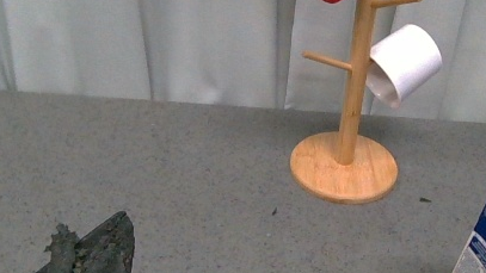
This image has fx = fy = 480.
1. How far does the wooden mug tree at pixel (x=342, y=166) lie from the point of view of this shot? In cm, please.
roughly 57.6 centimeters
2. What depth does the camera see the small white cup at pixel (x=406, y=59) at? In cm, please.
roughly 50.0 centimeters
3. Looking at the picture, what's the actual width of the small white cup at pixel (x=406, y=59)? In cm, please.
roughly 6.6 centimeters
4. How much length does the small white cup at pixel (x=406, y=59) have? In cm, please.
roughly 9.5 centimeters
